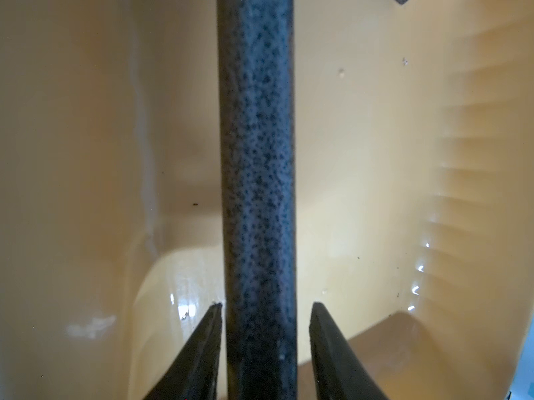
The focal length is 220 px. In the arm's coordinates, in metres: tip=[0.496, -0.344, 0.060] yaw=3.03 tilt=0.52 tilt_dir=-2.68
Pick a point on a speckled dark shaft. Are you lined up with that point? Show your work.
Speckled dark shaft: pixel (253, 367)
Spot straight below the gripper: (263, 321)
Offset right in the image ≈ -0.015 m
Offset up in the image ≈ 0.010 m (as if seen from straight overhead; perspective puts the point's pixel below the landing spot)
Image right, in the arm's axes = (cos(yaw), sin(yaw)) = (cos(3.03), sin(3.03)) = (-0.994, 0.111)
Image up, in the arm's axes = (-sin(yaw), cos(yaw)) = (-0.111, -0.994)
Move = offset right × image right + offset up × image up = -0.015 × (-0.994, 0.111) + 0.010 × (-0.111, -0.994) = (0.014, -0.012) m
Target = tip + move = (0.496, -0.344) + (0.014, -0.012) = (0.510, -0.356) m
Length of the move = √(0.014² + (-0.012)²) = 0.018 m
Lined up (within 0.02 m)? 0.018 < 0.02, so yes
